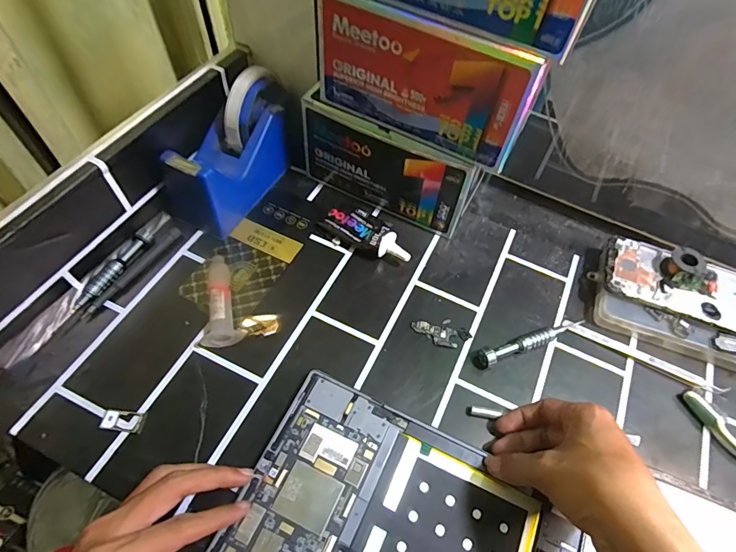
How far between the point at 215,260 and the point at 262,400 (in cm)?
13.9

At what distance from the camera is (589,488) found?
0.22 metres

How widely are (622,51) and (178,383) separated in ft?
1.48

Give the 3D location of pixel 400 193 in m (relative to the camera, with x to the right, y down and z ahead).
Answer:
(0.033, -0.082, 0.422)

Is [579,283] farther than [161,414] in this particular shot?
Yes

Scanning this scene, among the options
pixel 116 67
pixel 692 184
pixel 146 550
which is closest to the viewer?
pixel 146 550

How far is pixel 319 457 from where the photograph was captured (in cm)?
31.5

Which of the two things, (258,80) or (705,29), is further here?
(258,80)

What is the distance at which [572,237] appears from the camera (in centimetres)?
45.5

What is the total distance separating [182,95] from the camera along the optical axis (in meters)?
0.40

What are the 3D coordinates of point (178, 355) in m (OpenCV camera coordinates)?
(-0.157, 0.067, 0.355)

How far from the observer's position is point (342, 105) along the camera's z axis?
39.1cm

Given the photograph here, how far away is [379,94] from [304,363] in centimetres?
23.7

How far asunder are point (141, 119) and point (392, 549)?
1.296 ft

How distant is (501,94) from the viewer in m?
0.31

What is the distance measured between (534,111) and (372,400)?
12.29 inches

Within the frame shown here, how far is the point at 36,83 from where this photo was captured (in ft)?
2.06

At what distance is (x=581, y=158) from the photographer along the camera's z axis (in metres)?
0.42

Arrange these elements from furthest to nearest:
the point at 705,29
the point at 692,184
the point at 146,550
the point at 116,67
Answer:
the point at 116,67 > the point at 692,184 > the point at 705,29 > the point at 146,550

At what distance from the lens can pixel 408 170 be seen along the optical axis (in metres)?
0.40

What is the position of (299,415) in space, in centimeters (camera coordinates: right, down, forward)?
(-5.4, 11.0, 33.0)

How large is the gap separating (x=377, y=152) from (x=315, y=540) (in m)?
0.32

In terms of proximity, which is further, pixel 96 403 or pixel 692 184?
pixel 692 184
